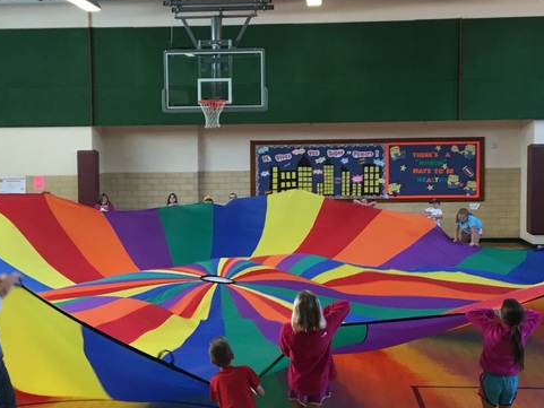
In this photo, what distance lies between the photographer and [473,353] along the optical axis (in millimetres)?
7718

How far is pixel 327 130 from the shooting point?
14271 millimetres

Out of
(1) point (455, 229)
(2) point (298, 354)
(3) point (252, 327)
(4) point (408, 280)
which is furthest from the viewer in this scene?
(1) point (455, 229)

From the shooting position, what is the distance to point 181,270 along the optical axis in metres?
6.81

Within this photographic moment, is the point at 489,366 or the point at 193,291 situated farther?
the point at 193,291

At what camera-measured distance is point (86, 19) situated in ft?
45.6

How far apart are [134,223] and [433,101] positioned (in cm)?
750

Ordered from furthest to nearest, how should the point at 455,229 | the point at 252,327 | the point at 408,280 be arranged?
1. the point at 455,229
2. the point at 408,280
3. the point at 252,327

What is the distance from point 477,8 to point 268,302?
9462mm

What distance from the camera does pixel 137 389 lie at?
16.4 ft

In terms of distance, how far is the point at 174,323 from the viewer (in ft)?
18.2

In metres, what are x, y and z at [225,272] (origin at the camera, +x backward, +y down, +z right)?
(-6.55, 0.57, -0.38)

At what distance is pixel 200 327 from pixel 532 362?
133 inches

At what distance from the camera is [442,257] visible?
7442mm

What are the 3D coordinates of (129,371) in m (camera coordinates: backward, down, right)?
(-4.90, 1.03, -0.88)

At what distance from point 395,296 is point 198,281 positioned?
154cm

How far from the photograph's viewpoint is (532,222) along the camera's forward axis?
1384 cm

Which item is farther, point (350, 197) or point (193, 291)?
point (350, 197)

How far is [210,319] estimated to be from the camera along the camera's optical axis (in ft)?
18.5

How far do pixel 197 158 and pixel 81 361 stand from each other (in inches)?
374

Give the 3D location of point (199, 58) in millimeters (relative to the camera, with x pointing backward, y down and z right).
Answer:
(-13272, -2415, -1210)

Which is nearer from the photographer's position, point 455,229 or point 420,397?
point 420,397

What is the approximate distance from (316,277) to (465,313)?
1854 millimetres
